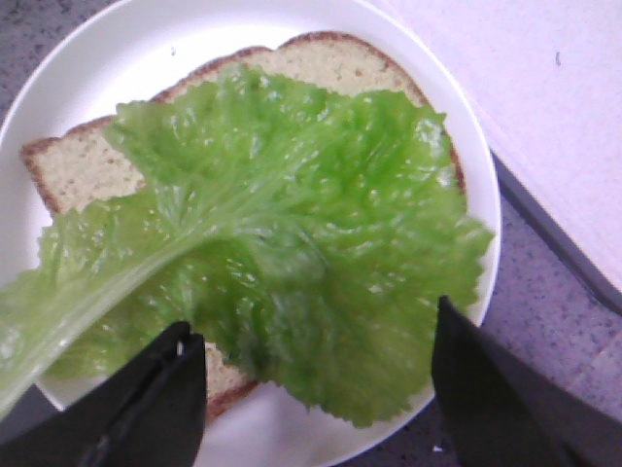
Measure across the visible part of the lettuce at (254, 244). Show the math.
Real size ~ 14.2 cm
Endpoints: (43, 234), (481, 255)
Size in pixels = sqrt((481 - 43)**2 + (255 - 234)**2) = 439 px
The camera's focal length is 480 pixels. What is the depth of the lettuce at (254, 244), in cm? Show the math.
Depth = focal length * real size / size in pixels = 480 * 14.2 / 439 = 15.5 cm
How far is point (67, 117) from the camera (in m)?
0.187
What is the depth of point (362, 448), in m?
0.165
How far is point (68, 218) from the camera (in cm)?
15.5
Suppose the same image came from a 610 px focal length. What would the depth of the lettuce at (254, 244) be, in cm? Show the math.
Depth = focal length * real size / size in pixels = 610 * 14.2 / 439 = 19.7 cm
